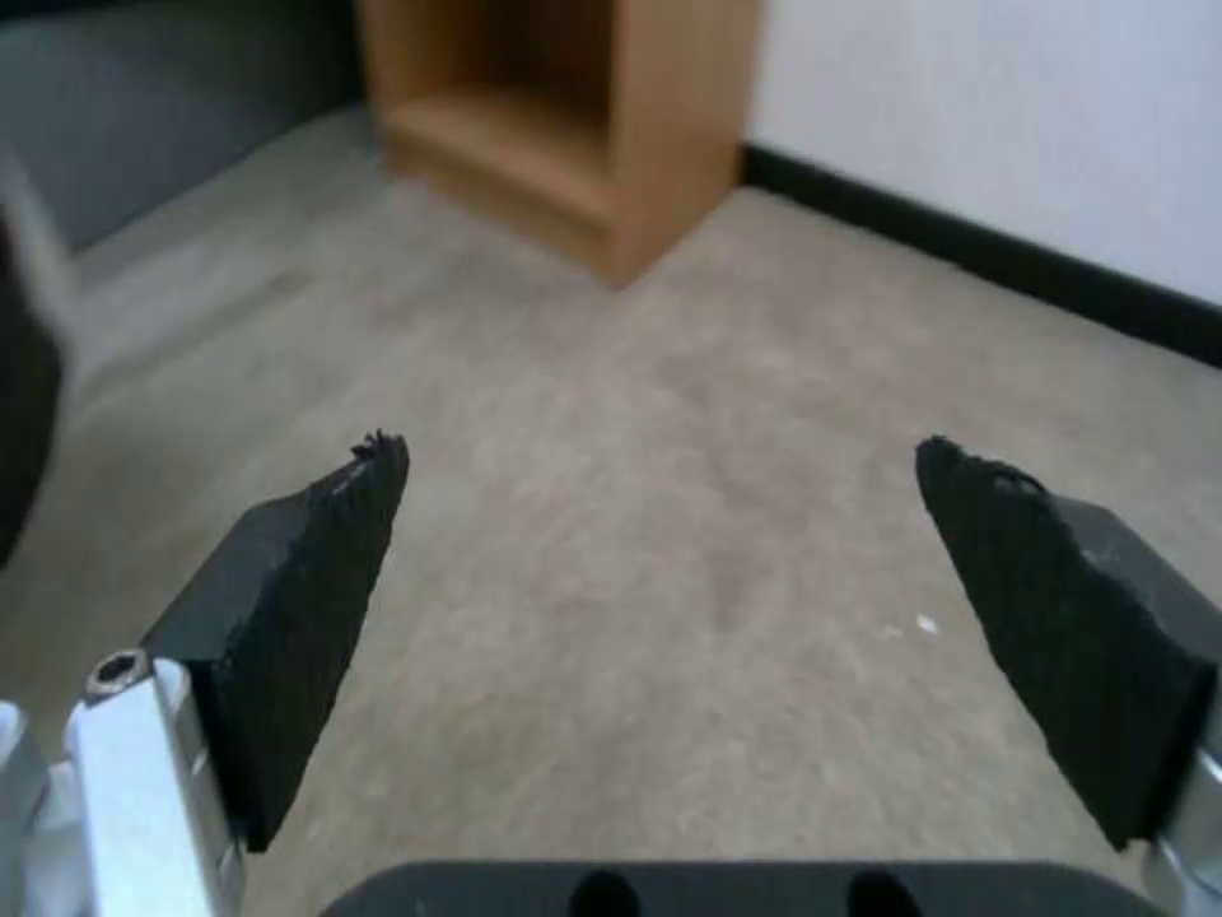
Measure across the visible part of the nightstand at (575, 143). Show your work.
Real size ≈ 49.1 cm
Opposite edges: (385, 143), (741, 143)
Size in pixels = 741 - 385 = 356 px
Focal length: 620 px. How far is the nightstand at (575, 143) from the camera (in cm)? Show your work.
Distance from the camera = focal length * real size / size in pixels = 620 * 49.1 / 356 = 85.5 cm
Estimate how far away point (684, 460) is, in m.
0.55
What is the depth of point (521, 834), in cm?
34.9
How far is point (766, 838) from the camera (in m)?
0.35
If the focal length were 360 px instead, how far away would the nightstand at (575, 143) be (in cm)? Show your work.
Distance from the camera = focal length * real size / size in pixels = 360 * 49.1 / 356 = 49.7 cm
